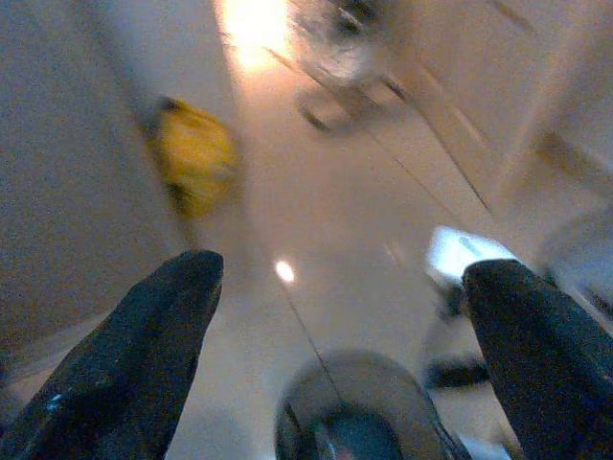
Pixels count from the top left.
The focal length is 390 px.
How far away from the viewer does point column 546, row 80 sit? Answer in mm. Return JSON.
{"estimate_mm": 887}
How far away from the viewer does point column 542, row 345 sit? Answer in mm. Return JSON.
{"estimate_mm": 70}
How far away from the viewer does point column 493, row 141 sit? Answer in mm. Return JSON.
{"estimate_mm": 1081}
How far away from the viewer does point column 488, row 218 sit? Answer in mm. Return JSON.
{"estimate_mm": 1080}
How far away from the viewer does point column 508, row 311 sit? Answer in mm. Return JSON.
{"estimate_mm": 81}
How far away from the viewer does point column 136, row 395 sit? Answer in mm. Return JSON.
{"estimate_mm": 63}
